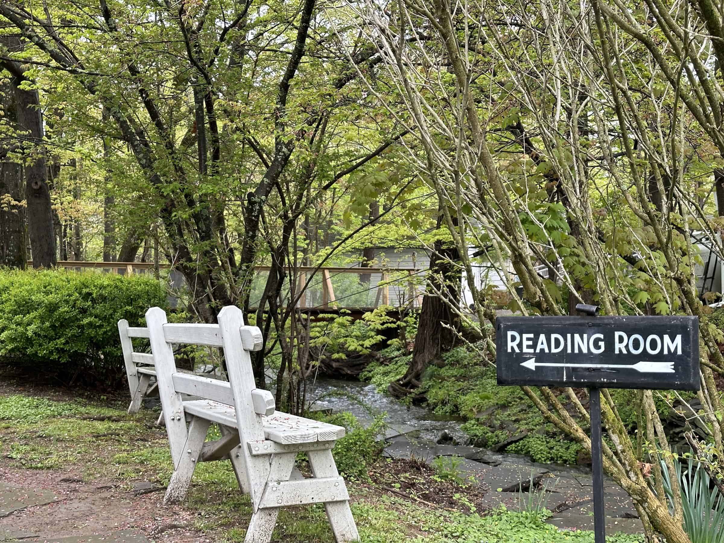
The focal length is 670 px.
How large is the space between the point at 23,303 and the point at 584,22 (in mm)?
8230

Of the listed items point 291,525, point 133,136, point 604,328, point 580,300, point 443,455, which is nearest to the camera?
point 604,328

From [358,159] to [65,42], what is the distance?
3.95 m

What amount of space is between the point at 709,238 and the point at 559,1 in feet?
4.47

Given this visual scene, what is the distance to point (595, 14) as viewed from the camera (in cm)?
242

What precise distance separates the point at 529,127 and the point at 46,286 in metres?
6.58

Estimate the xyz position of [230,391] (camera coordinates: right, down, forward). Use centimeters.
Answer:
(-76, 70, 390)

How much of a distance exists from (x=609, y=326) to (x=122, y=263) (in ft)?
52.0

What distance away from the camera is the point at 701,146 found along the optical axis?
16.6ft

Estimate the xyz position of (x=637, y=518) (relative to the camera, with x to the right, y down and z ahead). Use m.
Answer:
(2.36, 2.11, 5.75)

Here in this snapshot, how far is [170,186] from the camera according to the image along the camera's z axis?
6.43 metres

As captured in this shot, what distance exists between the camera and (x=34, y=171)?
12398mm

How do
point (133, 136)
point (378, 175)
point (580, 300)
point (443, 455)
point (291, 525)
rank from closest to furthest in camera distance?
point (580, 300), point (291, 525), point (378, 175), point (133, 136), point (443, 455)

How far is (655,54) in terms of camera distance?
2453mm

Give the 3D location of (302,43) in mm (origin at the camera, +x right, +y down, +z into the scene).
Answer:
(-572, -2197, 6484)

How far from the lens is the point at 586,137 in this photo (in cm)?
797

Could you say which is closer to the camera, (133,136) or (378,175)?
(378,175)

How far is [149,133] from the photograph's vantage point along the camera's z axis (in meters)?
7.36

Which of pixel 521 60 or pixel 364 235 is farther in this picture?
pixel 364 235

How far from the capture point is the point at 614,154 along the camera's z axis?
15.3ft

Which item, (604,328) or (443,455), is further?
(443,455)

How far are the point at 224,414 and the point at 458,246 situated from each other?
6.91ft

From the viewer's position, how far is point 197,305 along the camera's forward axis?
7.72 meters
